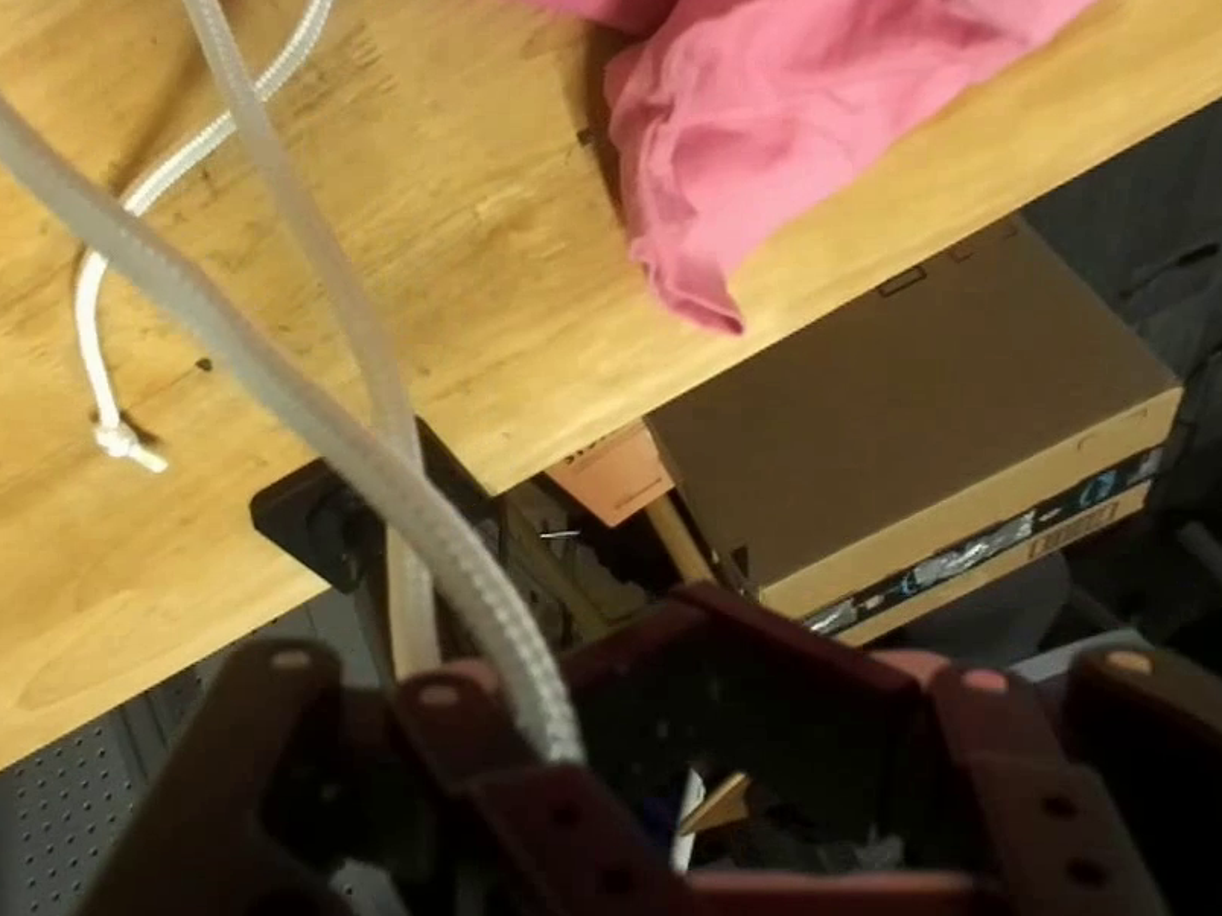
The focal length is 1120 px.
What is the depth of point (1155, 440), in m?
0.85
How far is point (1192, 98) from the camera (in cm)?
42.7
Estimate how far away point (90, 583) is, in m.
0.43
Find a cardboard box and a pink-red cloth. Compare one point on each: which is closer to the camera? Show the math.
Cardboard box: at (936, 435), depth ≈ 83.7 cm
Pink-red cloth: at (842, 17), depth ≈ 29.2 cm
Depths: 29.2 < 83.7
Closer: pink-red cloth
